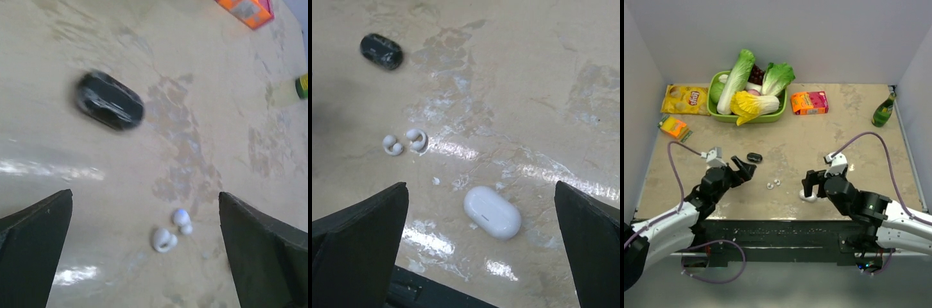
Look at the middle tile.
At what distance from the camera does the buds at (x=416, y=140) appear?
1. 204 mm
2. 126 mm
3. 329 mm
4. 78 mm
3
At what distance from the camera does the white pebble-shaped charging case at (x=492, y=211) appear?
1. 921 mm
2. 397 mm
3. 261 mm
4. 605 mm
3
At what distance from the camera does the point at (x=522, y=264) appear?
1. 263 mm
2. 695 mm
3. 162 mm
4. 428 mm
1
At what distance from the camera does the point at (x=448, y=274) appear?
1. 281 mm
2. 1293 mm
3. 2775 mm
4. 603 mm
1
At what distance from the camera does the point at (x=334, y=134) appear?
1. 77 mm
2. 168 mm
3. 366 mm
3
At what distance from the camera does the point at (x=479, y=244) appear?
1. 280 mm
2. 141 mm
1
